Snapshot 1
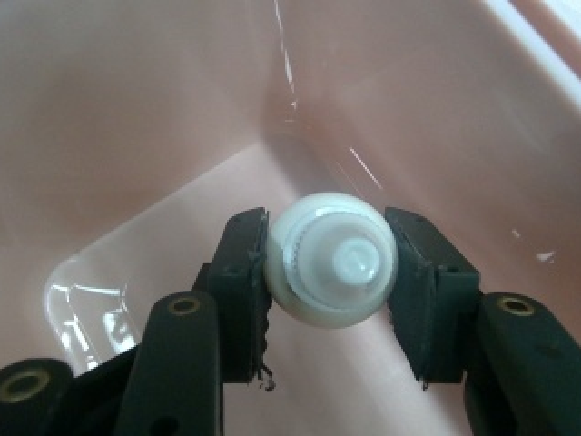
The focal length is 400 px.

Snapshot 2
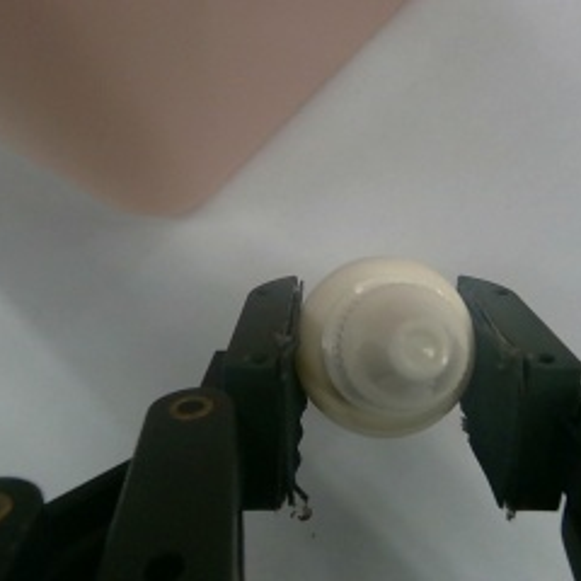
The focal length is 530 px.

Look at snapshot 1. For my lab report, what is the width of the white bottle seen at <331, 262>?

~1.1 inches

